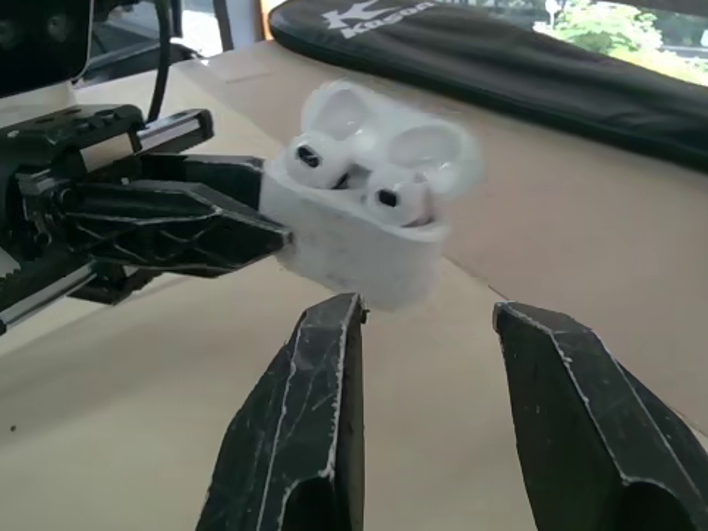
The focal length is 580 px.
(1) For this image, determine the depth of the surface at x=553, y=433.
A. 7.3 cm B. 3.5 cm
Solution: A
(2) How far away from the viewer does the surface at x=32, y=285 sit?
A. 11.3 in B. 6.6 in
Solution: B
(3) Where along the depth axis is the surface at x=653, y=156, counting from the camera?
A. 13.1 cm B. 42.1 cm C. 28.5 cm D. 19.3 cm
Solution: B
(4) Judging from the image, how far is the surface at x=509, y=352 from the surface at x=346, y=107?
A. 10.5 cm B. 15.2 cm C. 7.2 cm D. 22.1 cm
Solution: A
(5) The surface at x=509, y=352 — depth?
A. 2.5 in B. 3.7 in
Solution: B
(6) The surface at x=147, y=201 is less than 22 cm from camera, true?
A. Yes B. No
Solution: A
